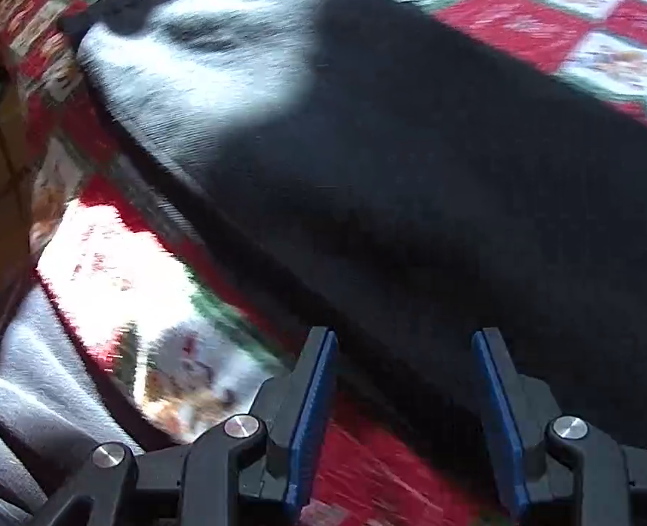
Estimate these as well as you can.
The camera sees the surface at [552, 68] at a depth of 8.3 in.
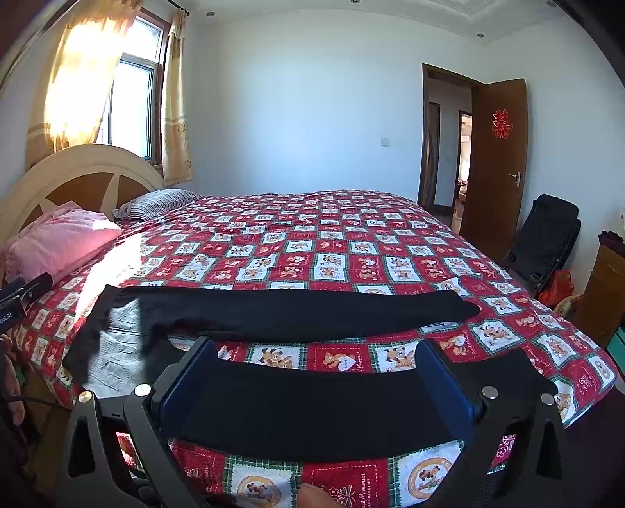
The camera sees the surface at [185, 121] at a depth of 62.2 in.
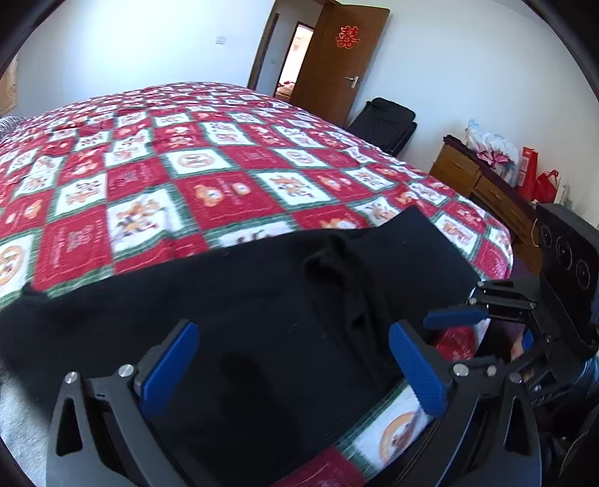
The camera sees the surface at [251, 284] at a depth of 6.1 in.
